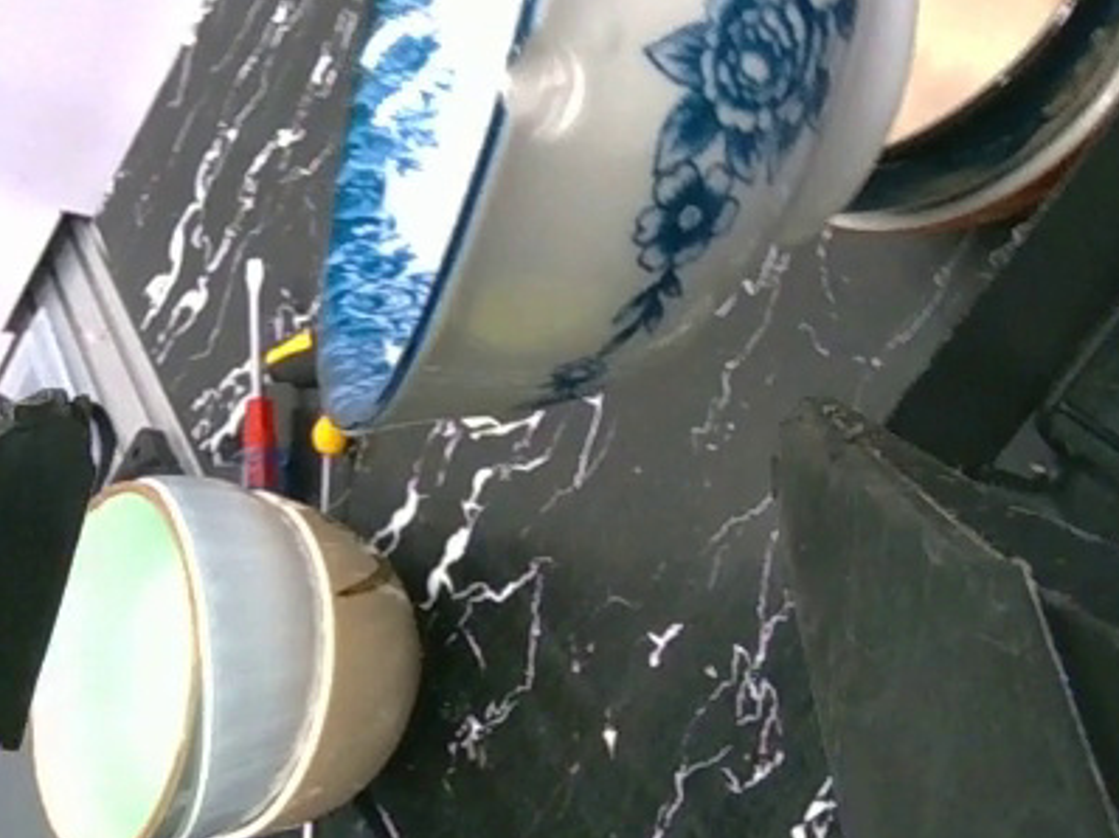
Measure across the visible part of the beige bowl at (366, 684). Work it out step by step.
Real size ≈ 9.1 cm
Opposite edges: (306, 819), (353, 536)
Size in pixels = √((353 - 306)² + (819 - 536)²) = 287 px
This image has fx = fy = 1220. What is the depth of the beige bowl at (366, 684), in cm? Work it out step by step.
Distance from the camera = focal length × real size / size in pixels = 1220 × 9.1 / 287 = 38.7 cm
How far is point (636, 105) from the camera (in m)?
0.108
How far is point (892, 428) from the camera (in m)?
0.255
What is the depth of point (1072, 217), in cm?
24.6
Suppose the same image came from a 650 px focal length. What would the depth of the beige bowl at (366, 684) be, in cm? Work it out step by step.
Distance from the camera = focal length × real size / size in pixels = 650 × 9.1 / 287 = 20.6 cm
